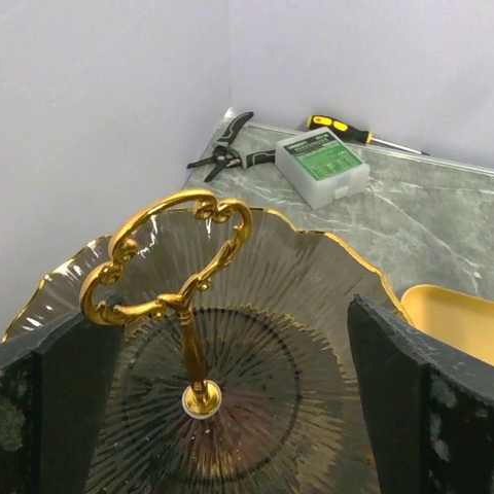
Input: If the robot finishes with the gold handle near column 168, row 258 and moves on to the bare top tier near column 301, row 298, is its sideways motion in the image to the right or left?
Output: right
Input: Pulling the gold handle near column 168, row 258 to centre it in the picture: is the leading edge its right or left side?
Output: right
